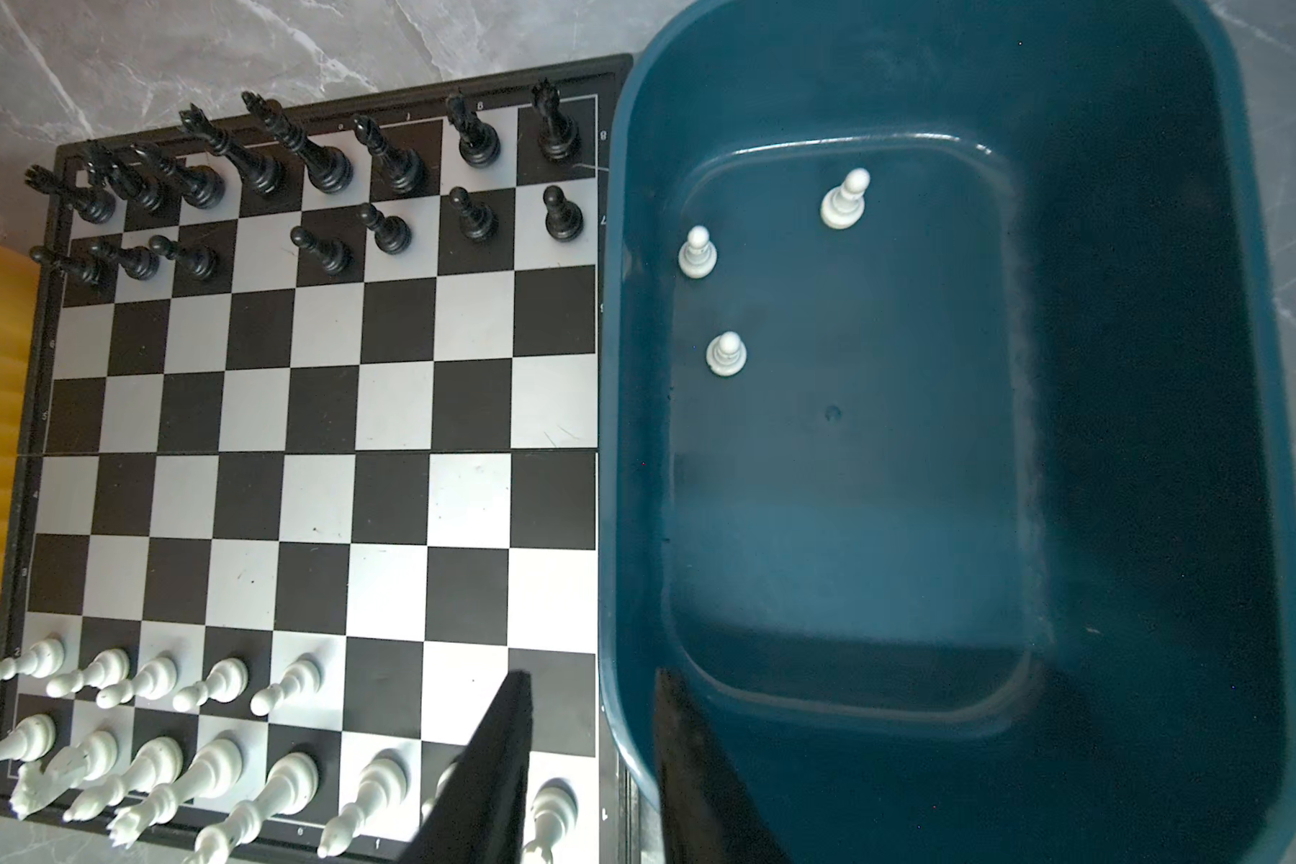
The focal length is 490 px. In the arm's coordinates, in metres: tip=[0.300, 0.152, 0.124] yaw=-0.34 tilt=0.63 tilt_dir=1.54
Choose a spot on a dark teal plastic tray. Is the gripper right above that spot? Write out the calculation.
Dark teal plastic tray: pixel (1128, 448)
Going straight down, the gripper lands at: (621, 627)
Offset right in the image ≈ 0.152 m
Offset up in the image ≈ 0.048 m
Image right, in the arm's axes = (cos(yaw), sin(yaw)) = (cos(-0.34), sin(-0.34)) = (0.943, -0.333)
Image up, in the arm's axes = (-sin(yaw), cos(yaw)) = (0.333, 0.943)
Move = offset right × image right + offset up × image up = 0.152 × (0.943, -0.333) + 0.048 × (0.333, 0.943) = (0.159, -0.005) m
New position = tip + move = (0.300, 0.152) + (0.159, -0.005) = (0.459, 0.147) m
Length of the move = √(0.159² + (-0.005)²) = 0.159 m
Lined up (within 0.02 m)? 0.159 ≥ 0.02, so no
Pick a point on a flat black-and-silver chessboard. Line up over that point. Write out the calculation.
Flat black-and-silver chessboard: pixel (327, 419)
Going straight down, the gripper lands at: (621, 627)
Offset right in the image ≈ -0.137 m
Offset up in the image ≈ 0.065 m
Image right, in the arm's axes = (cos(yaw), sin(yaw)) = (cos(-0.34), sin(-0.34)) = (0.943, -0.333)
Image up, in the arm's axes = (-sin(yaw), cos(yaw)) = (0.333, 0.943)
Move = offset right × image right + offset up × image up = -0.137 × (0.943, -0.333) + 0.065 × (0.333, 0.943) = (-0.108, 0.107) m
New position = tip + move = (0.300, 0.152) + (-0.108, 0.107) = (0.192, 0.259) m
Length of the move = √((-0.108)² + 0.107²) = 0.152 m
Lined up to begin with (within 0.02 m)? 0.152 ≥ 0.02, so no
